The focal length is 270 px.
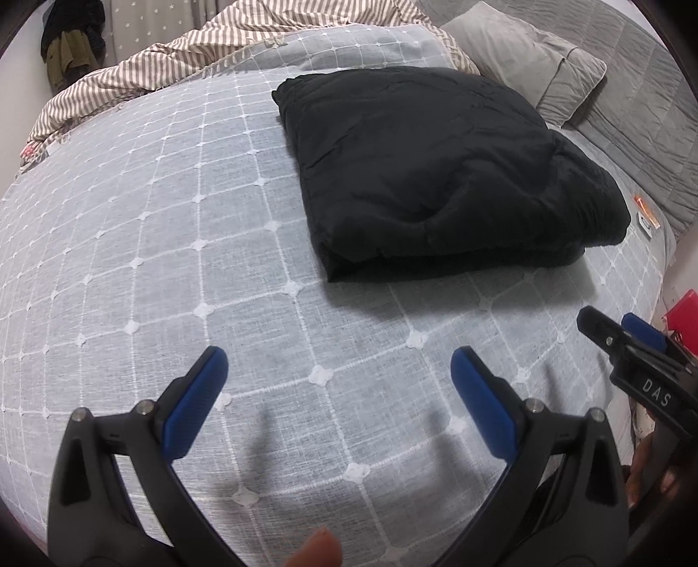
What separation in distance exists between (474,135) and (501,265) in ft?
0.461

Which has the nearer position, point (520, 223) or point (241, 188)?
point (520, 223)

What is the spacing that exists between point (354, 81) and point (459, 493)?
351 millimetres

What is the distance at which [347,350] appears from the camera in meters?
0.188

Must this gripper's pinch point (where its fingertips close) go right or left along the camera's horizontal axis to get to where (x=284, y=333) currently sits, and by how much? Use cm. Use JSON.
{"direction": "left", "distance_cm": 4.0}

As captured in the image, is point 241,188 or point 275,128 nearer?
point 241,188

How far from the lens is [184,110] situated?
0.426 meters

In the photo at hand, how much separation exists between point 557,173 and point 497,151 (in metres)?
0.058

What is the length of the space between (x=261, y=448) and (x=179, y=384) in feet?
0.330

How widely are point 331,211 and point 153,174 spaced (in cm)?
30.8

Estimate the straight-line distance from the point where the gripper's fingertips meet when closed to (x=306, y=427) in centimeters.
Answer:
7.2

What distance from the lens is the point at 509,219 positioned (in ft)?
0.480

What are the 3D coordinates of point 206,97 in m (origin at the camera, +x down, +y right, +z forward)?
(-0.422, -0.310, 0.462)

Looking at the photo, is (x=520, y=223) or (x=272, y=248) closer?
(x=520, y=223)

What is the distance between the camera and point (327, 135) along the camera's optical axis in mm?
185

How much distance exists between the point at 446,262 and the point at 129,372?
0.294 m

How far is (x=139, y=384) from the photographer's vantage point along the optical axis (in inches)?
6.21

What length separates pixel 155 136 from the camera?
36.4 centimetres

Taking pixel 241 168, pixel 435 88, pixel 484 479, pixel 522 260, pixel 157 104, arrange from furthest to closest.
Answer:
pixel 157 104 → pixel 241 168 → pixel 522 260 → pixel 435 88 → pixel 484 479

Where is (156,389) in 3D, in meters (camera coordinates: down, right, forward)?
(0.085, -0.141, 0.159)

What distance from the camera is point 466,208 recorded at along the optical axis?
0.145 meters

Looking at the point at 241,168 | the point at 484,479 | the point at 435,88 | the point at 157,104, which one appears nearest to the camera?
the point at 484,479

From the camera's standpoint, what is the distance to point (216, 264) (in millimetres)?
221

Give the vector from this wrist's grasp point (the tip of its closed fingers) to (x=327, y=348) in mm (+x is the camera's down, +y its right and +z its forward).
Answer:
(15, -8, 57)

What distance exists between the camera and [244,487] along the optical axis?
5.11 inches

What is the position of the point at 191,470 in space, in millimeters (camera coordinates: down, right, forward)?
(134, -103, 130)

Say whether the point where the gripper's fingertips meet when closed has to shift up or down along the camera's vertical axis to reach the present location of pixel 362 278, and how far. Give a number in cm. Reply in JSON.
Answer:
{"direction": "up", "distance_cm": 3.5}
